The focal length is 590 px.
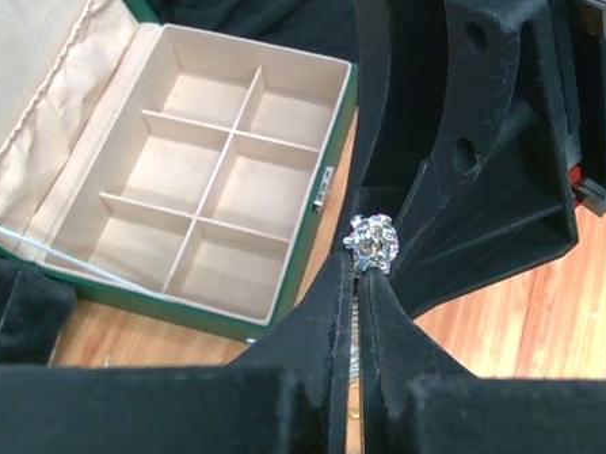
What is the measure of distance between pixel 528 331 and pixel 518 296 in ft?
0.09

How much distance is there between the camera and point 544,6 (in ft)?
0.40

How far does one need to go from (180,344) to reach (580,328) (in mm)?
302

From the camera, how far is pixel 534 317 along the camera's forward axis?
43.7cm

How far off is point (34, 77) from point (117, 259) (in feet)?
0.48

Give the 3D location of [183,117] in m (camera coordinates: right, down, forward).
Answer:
(-0.104, -0.097, 0.525)

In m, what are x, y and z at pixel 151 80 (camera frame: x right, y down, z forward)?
(-0.126, -0.123, 0.498)

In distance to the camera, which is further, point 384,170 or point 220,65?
point 220,65

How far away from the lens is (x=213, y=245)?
0.47 m

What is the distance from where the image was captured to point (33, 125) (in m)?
0.42

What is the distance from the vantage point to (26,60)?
1.352ft

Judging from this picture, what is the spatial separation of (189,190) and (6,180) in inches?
5.35

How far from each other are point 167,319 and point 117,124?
15.6cm

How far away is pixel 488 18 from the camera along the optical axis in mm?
124

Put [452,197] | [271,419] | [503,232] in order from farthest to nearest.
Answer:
[503,232] → [452,197] → [271,419]

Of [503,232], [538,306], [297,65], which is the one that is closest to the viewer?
[503,232]

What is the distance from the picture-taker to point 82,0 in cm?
44.6

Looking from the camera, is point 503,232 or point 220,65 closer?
point 503,232

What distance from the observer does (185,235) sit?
1.572ft

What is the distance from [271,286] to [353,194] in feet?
0.90

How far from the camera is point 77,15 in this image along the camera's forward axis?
44.7cm

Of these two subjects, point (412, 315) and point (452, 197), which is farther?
point (412, 315)

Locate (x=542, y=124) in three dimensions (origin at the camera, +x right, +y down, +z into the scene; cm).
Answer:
(6.3, -2.7, 14.8)
